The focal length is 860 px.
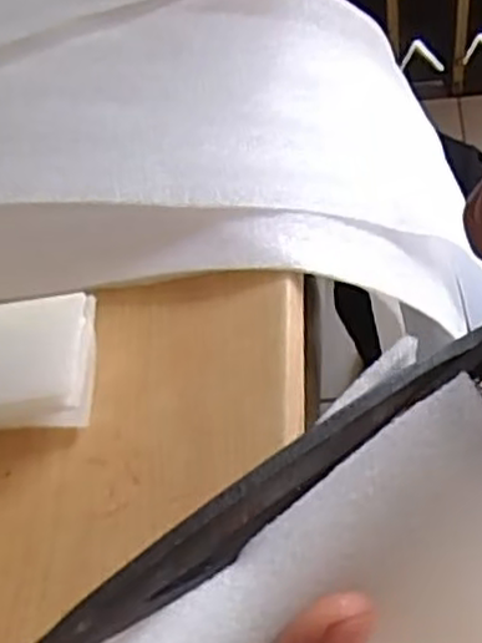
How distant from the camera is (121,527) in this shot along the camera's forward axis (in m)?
0.346

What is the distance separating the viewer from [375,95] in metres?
0.481

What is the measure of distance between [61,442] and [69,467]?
1.2 centimetres

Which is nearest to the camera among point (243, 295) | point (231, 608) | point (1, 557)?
point (231, 608)

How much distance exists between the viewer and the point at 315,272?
40.3cm

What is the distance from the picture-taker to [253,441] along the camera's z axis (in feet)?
1.188

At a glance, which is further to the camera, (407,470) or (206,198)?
(206,198)

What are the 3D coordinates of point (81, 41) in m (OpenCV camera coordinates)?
(-0.076, -0.136, 0.430)

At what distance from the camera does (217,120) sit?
16.59 inches

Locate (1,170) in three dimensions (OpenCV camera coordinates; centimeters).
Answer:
(-10.1, -6.5, 38.7)

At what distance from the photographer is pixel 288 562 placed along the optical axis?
0.146 meters

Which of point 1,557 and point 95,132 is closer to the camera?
point 1,557

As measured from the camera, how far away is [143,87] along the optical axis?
0.426 metres

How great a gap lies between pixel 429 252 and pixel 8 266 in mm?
216

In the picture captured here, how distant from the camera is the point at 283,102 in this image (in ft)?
1.434

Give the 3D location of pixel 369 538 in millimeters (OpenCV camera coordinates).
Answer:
(23, 38, 150)

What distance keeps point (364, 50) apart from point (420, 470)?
38.9 cm

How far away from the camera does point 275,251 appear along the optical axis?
39.8 centimetres

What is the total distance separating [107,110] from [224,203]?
72 millimetres

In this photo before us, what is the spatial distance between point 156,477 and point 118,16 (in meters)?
0.233

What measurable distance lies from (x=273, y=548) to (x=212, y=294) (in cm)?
25.7

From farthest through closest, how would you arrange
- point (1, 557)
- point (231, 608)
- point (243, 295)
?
point (243, 295) > point (1, 557) > point (231, 608)
